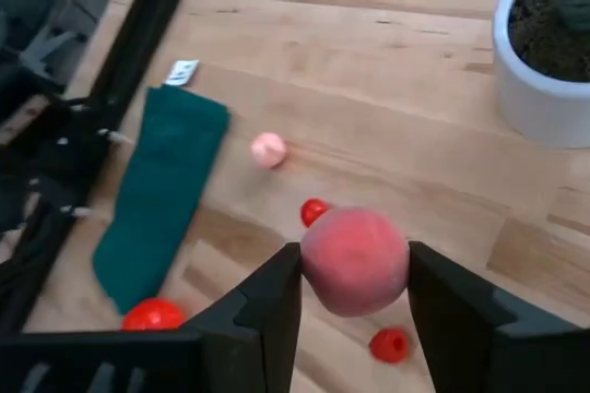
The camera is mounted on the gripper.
Query: How wide does the small red fruit at (389, 345) measure? Round it.
Result: 1 inch
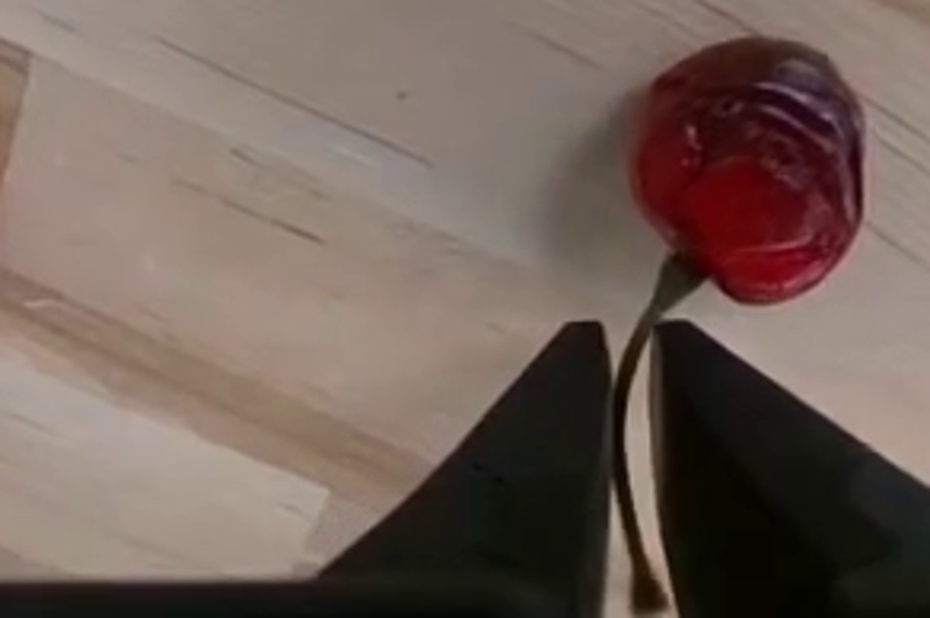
Query: How wide does the dark red wrinkled fruit at (746, 167) measure? Round it.
Result: 1 inch
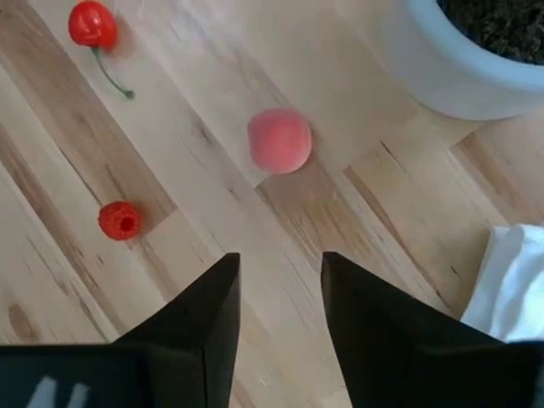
Query: How wide does the pink ball at (280, 132) measure? Round it.
Result: 1 inch
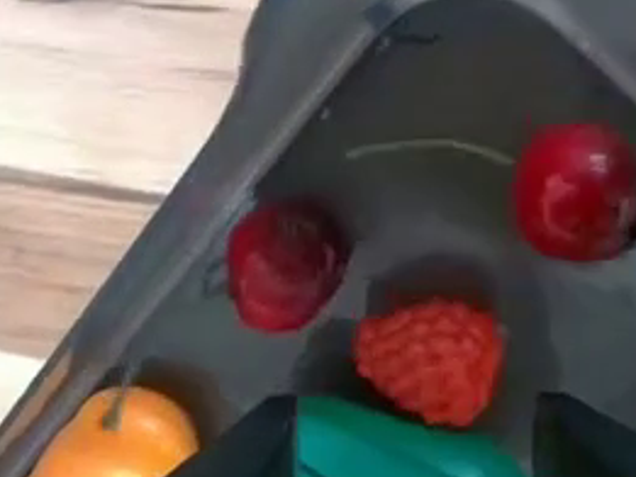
Query: How wide does the bumpy red toy raspberry at (430, 349) measure? Round it.
Result: 1 inch
